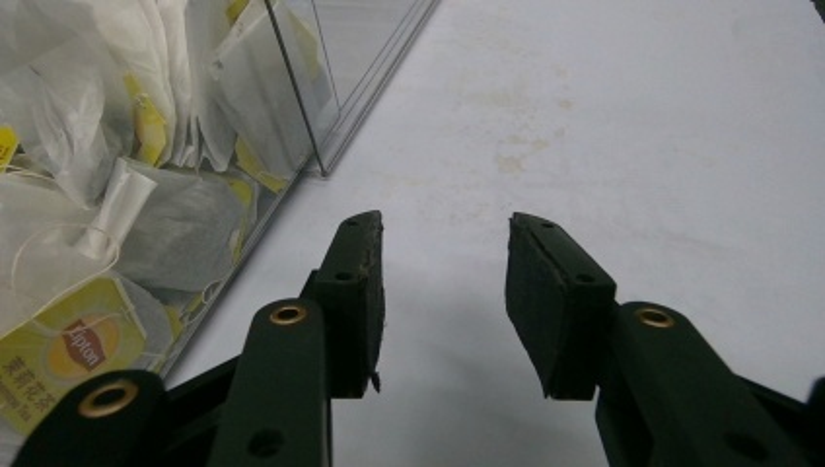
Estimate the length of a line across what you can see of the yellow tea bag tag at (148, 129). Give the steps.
Actual size ≈ 2.2 cm
Endpoints: (142, 90), (155, 166)
Size in pixels = √((155 − 142)² + (166 − 90)²) = 77 px
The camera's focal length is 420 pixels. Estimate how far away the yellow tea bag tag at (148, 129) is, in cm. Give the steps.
Distance = focal length × actual size ÷ size in pixels = 420 × 2.2 ÷ 77 = 12.0 cm
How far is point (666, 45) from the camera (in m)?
0.221
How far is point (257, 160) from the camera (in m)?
0.152
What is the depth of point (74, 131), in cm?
10.6
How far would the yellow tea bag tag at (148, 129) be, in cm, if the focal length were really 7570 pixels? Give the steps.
Distance = focal length × actual size ÷ size in pixels = 7570 × 2.2 ÷ 77 = 216.3 cm
